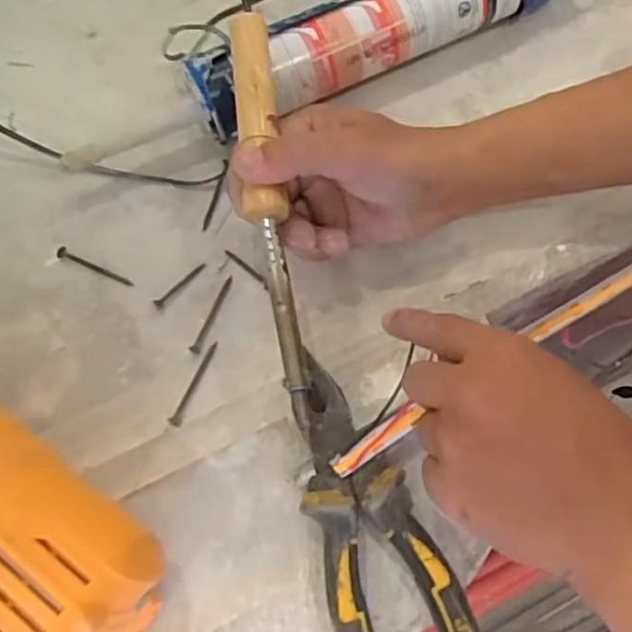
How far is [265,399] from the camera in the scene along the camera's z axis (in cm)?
35.0

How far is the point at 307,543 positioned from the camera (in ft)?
1.071

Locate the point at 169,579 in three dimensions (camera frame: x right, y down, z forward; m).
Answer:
(-0.069, 0.125, 0.324)

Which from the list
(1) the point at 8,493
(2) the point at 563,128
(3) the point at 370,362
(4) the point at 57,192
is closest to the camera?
(1) the point at 8,493

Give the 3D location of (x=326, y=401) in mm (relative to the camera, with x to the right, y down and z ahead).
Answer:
(6, 42, 325)

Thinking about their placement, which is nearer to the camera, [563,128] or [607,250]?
[563,128]

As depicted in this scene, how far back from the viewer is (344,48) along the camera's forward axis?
37.7 centimetres

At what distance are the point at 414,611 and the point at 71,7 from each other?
436mm

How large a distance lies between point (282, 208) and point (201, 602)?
0.630ft

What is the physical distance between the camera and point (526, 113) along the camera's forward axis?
328mm

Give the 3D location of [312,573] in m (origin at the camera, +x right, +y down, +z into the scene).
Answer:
(-0.001, 0.124, 0.320)

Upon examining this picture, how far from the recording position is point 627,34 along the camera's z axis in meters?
0.427

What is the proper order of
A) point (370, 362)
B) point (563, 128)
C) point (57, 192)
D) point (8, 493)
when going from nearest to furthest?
point (8, 493) → point (563, 128) → point (370, 362) → point (57, 192)

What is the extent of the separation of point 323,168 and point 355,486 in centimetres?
15.1

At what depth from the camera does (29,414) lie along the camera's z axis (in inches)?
13.81

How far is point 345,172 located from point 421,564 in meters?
0.186

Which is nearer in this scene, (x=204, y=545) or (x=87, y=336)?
(x=204, y=545)

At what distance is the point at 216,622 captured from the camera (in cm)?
31.6

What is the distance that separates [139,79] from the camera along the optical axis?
17.18 inches

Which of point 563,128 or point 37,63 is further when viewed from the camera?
point 37,63

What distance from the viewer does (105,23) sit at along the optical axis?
1.467 feet

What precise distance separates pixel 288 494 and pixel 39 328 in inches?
6.50

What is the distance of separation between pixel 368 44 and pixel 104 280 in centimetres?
20.8
